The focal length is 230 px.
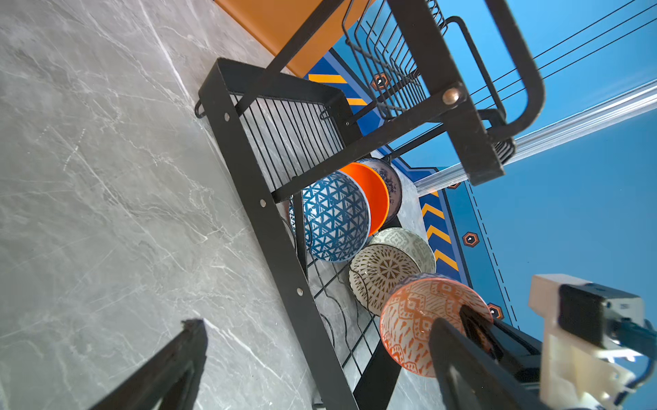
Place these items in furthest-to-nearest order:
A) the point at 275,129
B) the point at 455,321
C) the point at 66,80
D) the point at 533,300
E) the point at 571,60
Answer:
the point at 571,60 → the point at 275,129 → the point at 455,321 → the point at 66,80 → the point at 533,300

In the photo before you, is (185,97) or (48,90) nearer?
(48,90)

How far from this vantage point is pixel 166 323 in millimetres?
201

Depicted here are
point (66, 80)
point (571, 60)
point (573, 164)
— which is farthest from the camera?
point (573, 164)

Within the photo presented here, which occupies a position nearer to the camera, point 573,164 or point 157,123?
point 157,123

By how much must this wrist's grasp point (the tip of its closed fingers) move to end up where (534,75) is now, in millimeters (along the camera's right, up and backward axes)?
(109, 110, -22)

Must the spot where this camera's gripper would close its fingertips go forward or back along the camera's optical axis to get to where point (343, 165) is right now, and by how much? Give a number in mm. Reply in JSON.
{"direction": "forward", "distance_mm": 92}

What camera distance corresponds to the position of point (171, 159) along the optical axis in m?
0.25

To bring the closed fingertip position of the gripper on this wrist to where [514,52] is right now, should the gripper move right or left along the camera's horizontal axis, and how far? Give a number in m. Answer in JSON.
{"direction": "right", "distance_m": 0.100}

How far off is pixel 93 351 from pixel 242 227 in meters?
0.15

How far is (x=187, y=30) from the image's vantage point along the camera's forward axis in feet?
1.04

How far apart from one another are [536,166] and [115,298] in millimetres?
937

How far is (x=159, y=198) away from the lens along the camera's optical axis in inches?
8.96

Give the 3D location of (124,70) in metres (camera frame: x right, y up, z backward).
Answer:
(-0.206, 0.129, -0.242)

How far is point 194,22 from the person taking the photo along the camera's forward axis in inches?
13.09

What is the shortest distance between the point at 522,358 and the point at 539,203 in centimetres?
62.8

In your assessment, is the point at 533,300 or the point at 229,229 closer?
the point at 533,300

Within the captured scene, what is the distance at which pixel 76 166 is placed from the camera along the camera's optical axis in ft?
0.63

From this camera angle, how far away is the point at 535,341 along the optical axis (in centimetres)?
21.2

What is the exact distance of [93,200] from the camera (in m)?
0.19

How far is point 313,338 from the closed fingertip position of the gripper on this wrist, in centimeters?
17.1

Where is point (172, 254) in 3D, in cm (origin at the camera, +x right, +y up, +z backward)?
(-14.2, -4.7, -22.1)

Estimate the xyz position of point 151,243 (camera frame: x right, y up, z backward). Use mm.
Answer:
(-155, -36, -211)

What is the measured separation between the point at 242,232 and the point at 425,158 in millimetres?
679

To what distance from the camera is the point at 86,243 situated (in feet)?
0.59

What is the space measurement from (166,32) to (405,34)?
309 mm

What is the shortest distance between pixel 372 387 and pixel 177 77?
43.5cm
